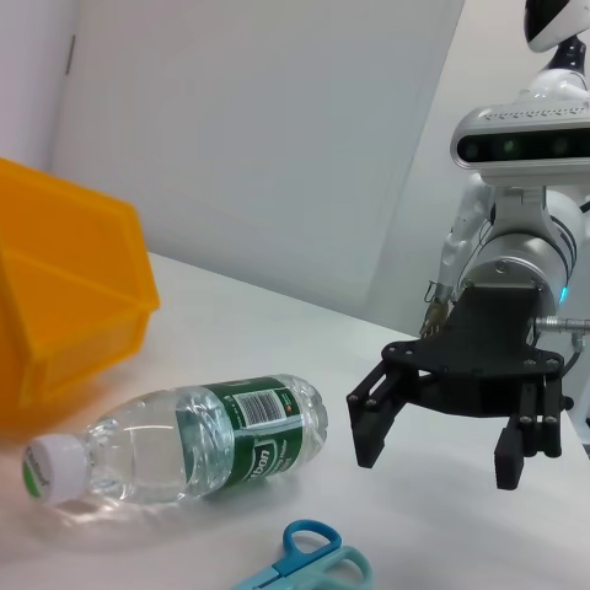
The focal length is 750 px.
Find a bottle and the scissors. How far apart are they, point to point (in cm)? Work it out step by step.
Bottle: at (184, 440), depth ~ 38.5 cm
Scissors: at (307, 559), depth ~ 38.1 cm
Difference across the image ~ 8.7 cm
Depth difference = 38.5 - 38.1 = 0.4 cm
Total distance = sqrt(difference across the image**2 + depth difference**2) = sqrt(8.7**2 + 0.4**2) = 8.7 cm
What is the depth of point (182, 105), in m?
0.827
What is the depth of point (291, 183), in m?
0.832
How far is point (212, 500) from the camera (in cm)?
42.1
